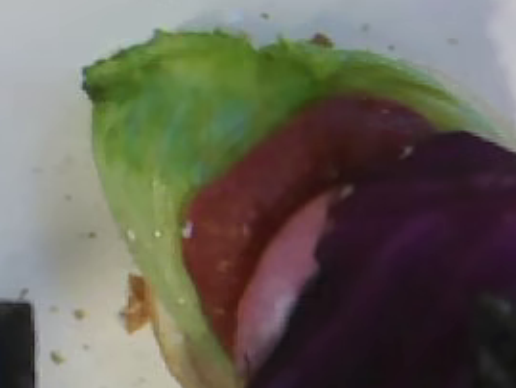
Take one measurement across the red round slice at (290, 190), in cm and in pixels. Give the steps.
True size ~ 5.2 cm
Endpoints: (199, 293), (373, 98)
Size in pixels = sqrt((373 - 199)**2 + (293 - 98)**2) = 261 px
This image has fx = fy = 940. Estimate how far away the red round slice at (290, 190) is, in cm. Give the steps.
Depth = focal length * true size / size in pixels = 940 * 5.2 / 261 = 18.7 cm
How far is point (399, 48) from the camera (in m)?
0.208
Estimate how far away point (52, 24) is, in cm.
20.2
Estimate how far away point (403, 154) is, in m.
0.179
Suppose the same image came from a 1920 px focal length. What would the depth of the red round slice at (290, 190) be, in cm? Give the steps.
Depth = focal length * true size / size in pixels = 1920 * 5.2 / 261 = 38.3 cm
